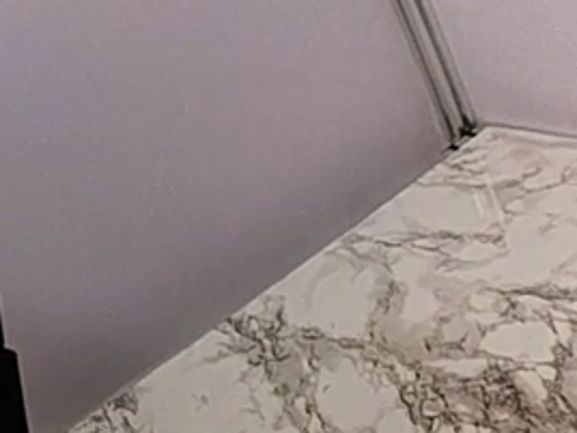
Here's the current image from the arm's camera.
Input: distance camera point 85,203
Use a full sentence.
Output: Looking through the camera, point 85,203 is about 67.0 centimeters away.
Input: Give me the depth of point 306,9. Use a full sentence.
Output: Point 306,9 lies at roughly 75.9 centimeters from the camera.
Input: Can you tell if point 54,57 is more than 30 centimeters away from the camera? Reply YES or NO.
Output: YES
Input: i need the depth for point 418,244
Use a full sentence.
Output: Point 418,244 lies at roughly 64.3 centimeters from the camera.
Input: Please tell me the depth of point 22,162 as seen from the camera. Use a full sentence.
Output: Point 22,162 has a depth from the camera of 63.5 centimeters.
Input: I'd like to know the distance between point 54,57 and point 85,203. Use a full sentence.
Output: The real-world distance between point 54,57 and point 85,203 is approximately 13.9 centimeters.
